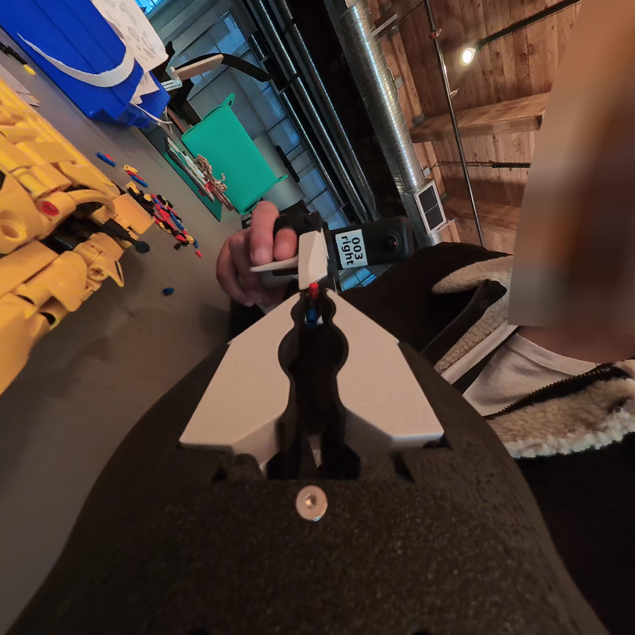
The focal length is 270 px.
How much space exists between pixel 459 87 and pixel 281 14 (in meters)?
3.200

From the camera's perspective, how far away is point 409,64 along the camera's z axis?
346.1 cm

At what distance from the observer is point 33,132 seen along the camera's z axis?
0.107 m

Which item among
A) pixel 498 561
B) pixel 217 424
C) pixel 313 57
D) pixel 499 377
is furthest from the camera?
pixel 313 57

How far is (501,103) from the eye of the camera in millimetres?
2762

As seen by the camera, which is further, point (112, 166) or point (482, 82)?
point (482, 82)

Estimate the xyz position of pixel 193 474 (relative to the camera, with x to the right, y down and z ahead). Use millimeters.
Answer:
(-27, 34, 58)

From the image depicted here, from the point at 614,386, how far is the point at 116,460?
10.40 inches

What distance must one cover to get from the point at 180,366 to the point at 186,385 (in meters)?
0.142

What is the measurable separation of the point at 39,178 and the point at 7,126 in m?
0.026

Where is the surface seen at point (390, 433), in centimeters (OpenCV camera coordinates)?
(1.8, 2.9, 6.5)

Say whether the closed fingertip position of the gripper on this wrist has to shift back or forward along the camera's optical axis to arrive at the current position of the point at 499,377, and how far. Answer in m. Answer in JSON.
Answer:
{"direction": "forward", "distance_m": 0.114}

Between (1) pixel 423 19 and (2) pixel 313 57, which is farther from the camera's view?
(2) pixel 313 57

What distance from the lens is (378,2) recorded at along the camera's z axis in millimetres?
3090

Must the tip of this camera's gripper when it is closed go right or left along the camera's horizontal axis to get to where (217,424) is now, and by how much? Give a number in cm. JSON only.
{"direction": "left", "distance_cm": 2.6}

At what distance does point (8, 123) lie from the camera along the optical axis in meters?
0.100

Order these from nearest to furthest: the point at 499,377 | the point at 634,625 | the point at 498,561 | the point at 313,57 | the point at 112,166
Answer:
the point at 498,561 < the point at 634,625 < the point at 499,377 < the point at 112,166 < the point at 313,57

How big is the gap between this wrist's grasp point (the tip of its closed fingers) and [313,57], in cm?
611.8

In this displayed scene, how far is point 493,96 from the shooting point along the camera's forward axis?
280.7cm

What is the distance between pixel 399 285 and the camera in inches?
14.20

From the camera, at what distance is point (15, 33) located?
312 millimetres

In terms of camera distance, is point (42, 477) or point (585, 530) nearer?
point (42, 477)

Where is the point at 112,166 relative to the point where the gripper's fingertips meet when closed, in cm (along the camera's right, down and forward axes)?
(-25.7, -17.4, 18.1)

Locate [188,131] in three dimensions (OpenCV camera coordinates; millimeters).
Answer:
(-565, -815, 1168)

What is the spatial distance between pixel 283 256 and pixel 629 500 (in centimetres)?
27.3

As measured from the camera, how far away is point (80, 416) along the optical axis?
12.2cm

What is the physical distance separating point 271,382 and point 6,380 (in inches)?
2.77
